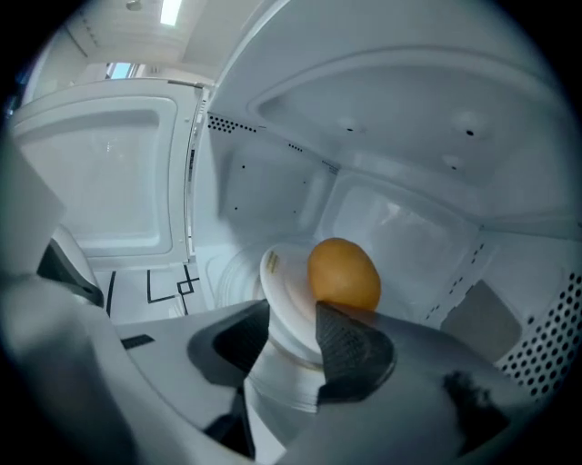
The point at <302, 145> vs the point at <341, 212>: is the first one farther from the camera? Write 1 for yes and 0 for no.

0

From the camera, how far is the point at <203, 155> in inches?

roughly 5.0 inches

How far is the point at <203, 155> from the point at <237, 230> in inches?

roughly 4.8 inches

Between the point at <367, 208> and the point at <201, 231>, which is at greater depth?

the point at <367, 208>

